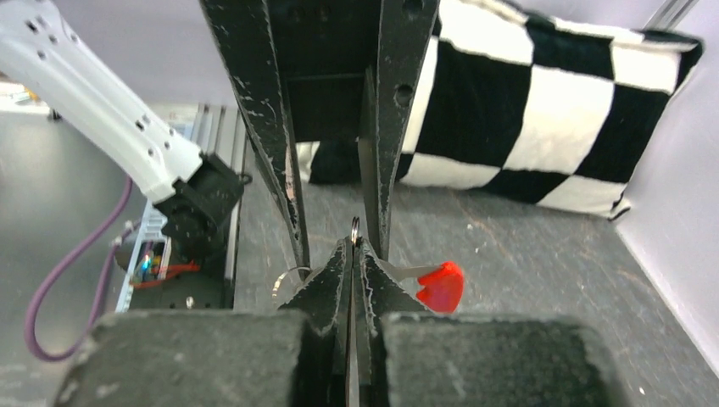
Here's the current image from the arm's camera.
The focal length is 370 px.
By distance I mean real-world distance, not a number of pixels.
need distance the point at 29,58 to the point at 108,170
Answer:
28.6cm
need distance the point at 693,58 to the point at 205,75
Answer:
80.7cm
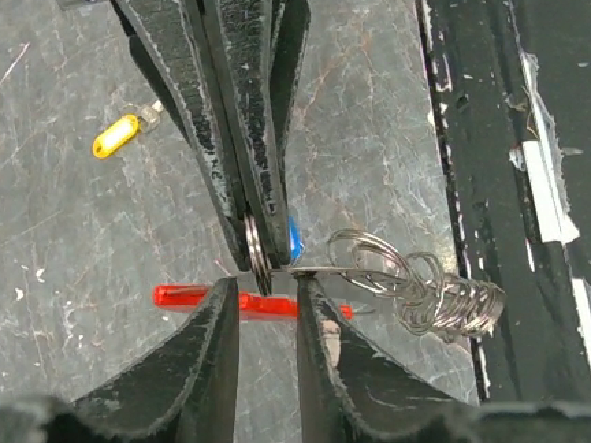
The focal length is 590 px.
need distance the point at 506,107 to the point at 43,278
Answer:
38.1cm
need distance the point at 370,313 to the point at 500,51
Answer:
20.8cm
